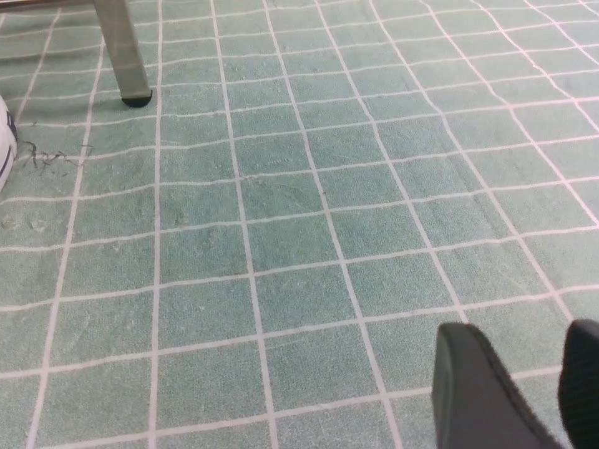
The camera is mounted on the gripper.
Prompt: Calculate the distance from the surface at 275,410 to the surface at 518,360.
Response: about 110 millimetres

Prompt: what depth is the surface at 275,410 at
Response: about 241 millimetres

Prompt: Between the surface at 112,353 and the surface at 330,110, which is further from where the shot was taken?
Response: the surface at 330,110

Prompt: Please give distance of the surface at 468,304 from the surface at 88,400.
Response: about 182 millimetres

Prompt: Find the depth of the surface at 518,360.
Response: about 253 millimetres

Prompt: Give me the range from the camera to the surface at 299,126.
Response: about 405 millimetres

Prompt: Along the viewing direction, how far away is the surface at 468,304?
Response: about 277 millimetres

